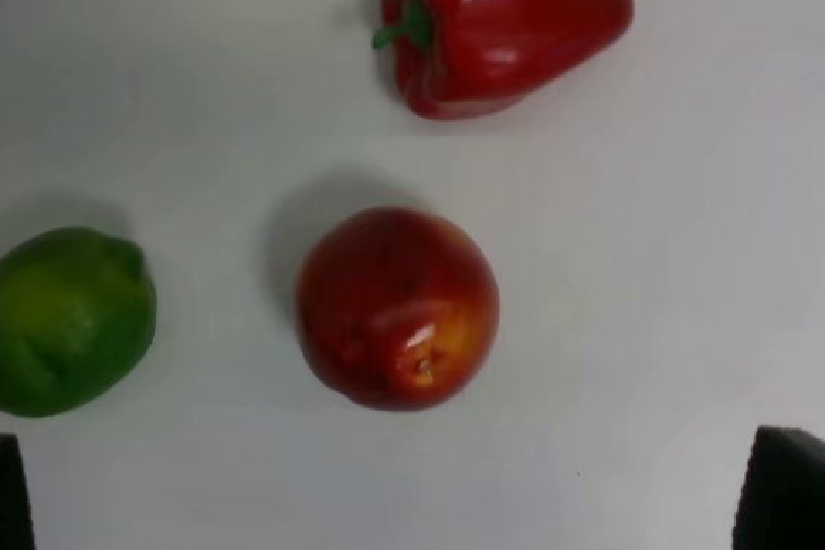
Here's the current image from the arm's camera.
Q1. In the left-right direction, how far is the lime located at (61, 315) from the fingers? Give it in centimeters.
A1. Left 11.4 cm.

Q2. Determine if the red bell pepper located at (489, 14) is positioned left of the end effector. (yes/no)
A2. No.

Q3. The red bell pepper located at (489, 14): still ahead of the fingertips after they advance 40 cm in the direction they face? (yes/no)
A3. No.

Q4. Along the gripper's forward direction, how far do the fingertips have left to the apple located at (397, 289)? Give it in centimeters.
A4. Approximately 16.5 cm.

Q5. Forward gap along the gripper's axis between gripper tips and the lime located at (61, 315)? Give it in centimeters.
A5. Approximately 18.3 cm.

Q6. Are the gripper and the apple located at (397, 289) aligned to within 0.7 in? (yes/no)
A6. No.

